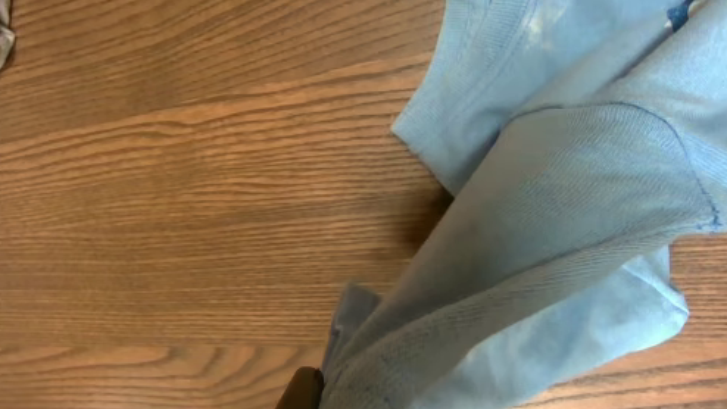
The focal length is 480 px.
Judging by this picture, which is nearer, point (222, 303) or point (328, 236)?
point (328, 236)

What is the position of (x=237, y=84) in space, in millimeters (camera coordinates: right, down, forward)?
(-76, -72, 286)

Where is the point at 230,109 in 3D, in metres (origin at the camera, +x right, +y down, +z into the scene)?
(-0.081, -0.058, 0.290)

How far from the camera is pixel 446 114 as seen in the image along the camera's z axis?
0.258 m

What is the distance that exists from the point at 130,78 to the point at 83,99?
0.042 meters

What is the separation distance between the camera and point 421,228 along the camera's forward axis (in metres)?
0.272

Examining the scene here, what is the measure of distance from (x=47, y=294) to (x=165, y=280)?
0.369 ft

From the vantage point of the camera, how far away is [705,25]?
0.717 feet

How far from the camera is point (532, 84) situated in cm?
24.9

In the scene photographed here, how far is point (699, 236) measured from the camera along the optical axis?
0.779 ft

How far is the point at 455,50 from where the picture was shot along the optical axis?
0.253 metres

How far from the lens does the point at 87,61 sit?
310 millimetres

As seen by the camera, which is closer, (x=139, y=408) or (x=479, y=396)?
(x=479, y=396)

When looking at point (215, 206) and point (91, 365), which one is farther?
point (91, 365)

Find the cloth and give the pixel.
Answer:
[552,211]

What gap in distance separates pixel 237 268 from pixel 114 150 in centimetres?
11.8

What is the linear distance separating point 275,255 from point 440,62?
148 millimetres

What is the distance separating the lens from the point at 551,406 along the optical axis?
0.267 m
